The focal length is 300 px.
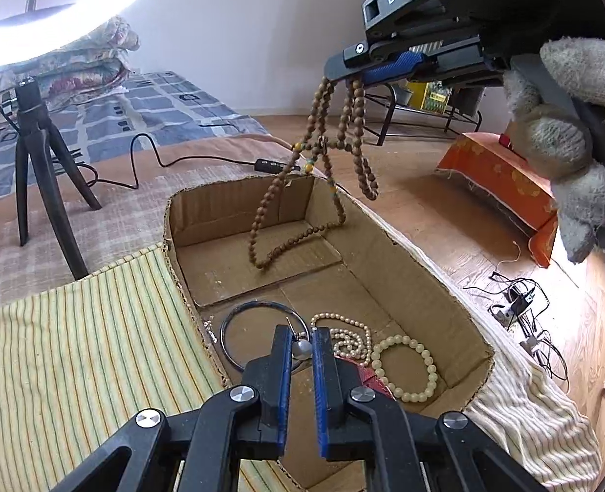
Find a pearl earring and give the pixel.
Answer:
[301,349]

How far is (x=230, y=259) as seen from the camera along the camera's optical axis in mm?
279

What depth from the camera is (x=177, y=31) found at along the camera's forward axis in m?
1.11

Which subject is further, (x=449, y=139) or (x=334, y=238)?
(x=449, y=139)

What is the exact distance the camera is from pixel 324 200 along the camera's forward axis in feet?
1.05

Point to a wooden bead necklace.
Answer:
(323, 180)

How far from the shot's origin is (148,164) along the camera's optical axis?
1.357ft

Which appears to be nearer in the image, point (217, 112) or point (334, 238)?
point (334, 238)

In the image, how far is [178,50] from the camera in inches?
46.95

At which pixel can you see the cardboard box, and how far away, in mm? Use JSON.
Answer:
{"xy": [388, 276], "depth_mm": 266}

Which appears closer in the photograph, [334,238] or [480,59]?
[480,59]

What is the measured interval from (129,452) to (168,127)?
66.2 centimetres

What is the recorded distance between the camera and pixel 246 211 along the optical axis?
1.001 feet

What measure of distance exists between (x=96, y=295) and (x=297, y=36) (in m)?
1.81

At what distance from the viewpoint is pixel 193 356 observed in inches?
8.05

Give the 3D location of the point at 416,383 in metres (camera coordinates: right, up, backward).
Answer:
(0.092, -0.110, -0.212)

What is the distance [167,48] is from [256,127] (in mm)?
1042

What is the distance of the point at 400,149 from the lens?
5.695 ft

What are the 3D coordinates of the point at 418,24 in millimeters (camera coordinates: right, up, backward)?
(52, 101, -101)

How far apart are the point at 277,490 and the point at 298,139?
153.3cm
